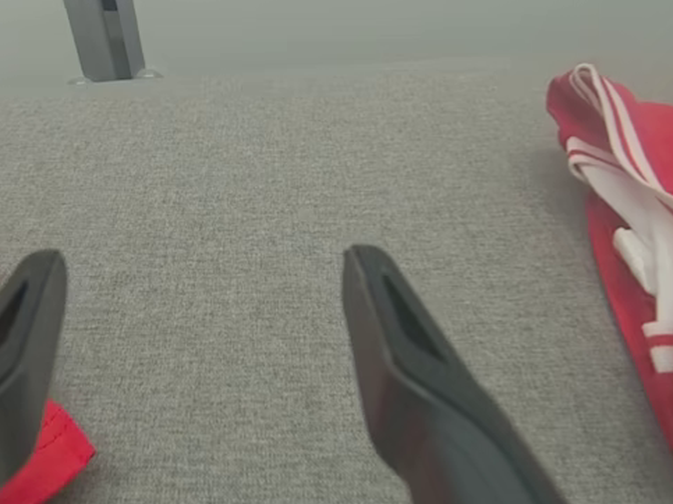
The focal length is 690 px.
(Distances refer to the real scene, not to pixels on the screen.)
(1) I'd like to know the distance between the spot at (459,178) and the spot at (230,116).
Solution: I'd say 0.132 m.
(2) Please tell me the depth of the spot at (335,375) as seen from the camera.
Solution: 0.231 m from the camera.
(3) How far is the spot at (77,146) from me, looking through this camera?
Solution: About 0.350 m from the camera.
(4) Distance of the spot at (230,116) from the lens?
Solution: Estimated at 0.378 m.
(5) Camera distance of the spot at (286,490)?
Solution: I'd estimate 0.201 m.
(6) Who's farther from the camera here, the spot at (459,178) or the spot at (329,418)?
Solution: It would be the spot at (459,178).
(7) What distance separates the spot at (457,28) from the camera?
Solution: That's 0.711 m.
